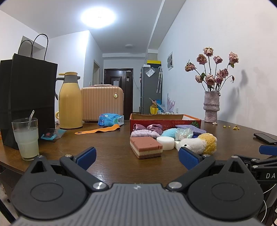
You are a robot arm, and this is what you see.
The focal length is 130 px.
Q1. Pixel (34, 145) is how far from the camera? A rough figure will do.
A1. About 260 millimeters from the camera.

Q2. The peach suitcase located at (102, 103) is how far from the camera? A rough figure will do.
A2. About 816 millimeters from the camera.

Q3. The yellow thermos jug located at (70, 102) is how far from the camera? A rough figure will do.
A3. About 616 millimeters from the camera.

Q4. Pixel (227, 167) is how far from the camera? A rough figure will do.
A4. About 68 millimeters from the camera.

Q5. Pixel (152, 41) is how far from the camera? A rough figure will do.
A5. About 3270 millimeters from the camera.

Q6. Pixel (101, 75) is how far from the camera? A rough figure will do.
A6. About 4756 millimeters from the camera.

